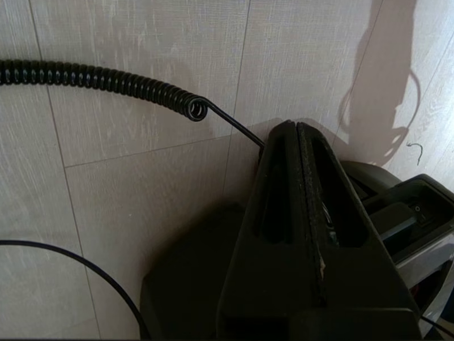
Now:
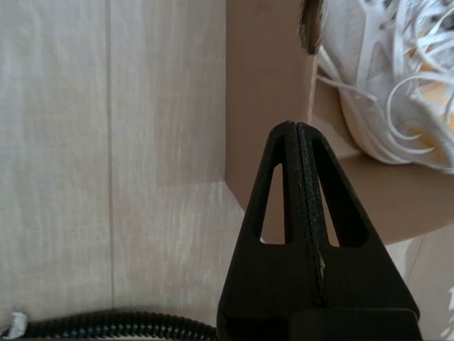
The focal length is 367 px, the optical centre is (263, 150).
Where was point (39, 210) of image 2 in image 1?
out of view
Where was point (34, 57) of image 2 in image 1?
out of view
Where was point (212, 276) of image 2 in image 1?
[148, 41]
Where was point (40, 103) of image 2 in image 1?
out of view
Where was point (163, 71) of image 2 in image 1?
out of view
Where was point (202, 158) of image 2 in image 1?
out of view
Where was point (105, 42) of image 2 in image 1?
out of view
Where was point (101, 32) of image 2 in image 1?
out of view
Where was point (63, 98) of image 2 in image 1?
out of view
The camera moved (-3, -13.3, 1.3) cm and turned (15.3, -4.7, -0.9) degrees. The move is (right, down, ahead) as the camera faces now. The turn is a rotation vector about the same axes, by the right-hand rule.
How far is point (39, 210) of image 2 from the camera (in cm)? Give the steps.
Match in image 1: out of view, so can't triangulate
Depth by eye ~ 26.1 cm
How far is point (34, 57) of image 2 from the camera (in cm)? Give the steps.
Match in image 1: out of view, so can't triangulate
Depth by eye ~ 22.2 cm
